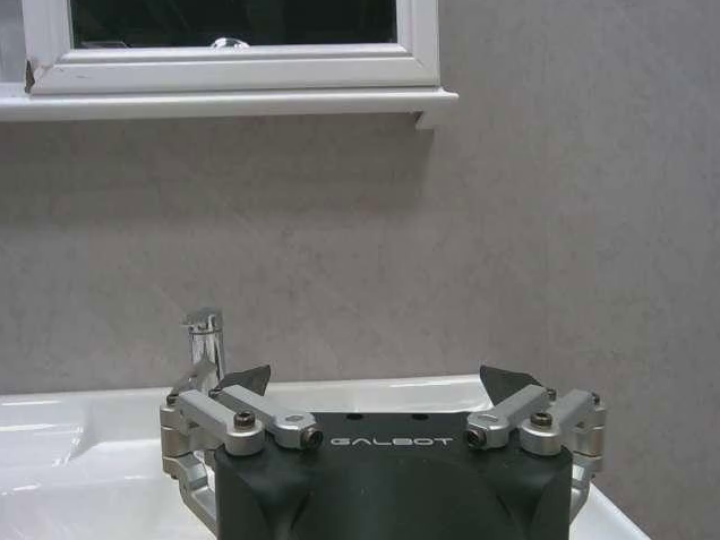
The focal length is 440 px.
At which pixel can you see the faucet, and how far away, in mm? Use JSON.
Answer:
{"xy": [204, 343], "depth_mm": 553}

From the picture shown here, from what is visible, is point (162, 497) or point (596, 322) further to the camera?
point (596, 322)

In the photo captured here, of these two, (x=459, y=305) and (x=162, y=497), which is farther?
(x=459, y=305)

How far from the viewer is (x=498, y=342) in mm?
669

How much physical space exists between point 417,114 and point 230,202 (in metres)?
0.295

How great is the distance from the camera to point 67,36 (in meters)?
0.506

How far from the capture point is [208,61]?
0.513 metres

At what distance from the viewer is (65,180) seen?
0.621 meters

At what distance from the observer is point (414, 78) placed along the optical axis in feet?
1.730

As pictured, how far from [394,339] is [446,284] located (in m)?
0.112

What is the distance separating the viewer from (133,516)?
0.518 m

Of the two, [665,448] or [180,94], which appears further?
[665,448]

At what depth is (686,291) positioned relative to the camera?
0.679m

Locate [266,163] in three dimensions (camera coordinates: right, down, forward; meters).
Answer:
(-0.134, -0.153, 0.634)

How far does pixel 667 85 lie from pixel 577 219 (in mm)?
238

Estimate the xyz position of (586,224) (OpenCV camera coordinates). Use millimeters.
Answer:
(341, -68, 666)

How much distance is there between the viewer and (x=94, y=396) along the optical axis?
0.623 meters

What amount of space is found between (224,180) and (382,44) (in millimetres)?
282
